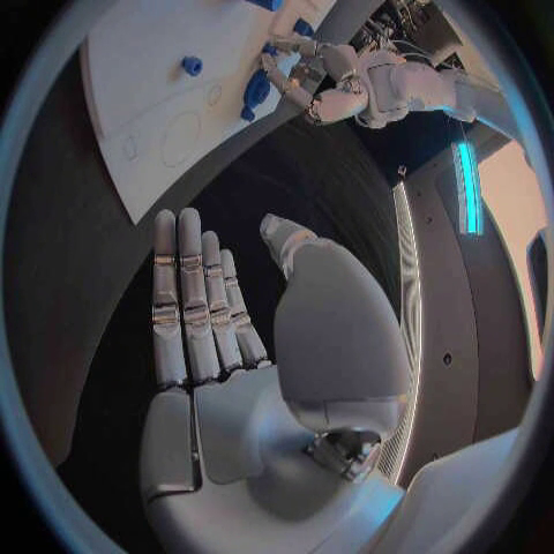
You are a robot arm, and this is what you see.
- From where the camera is, is pixel column 193, row 141 the more distant one compared to pixel column 181, row 130? Return a boolean.
- True
- Depth reading at pixel column 186, row 182 (centimetres)? Don't use digits.
- Twenty-three centimetres
- Give the depth of pixel column 146, row 222 relative to the camera. Measure in centimetres. Don't use digits.
- Eighteen centimetres
- Is pixel column 196, row 165 more distant from the camera than 50 centimetres? Return a boolean.
- False
- Depth estimate for pixel column 209, row 150, please. Measure in centimetres. Don't use digits.
- Twenty-one centimetres
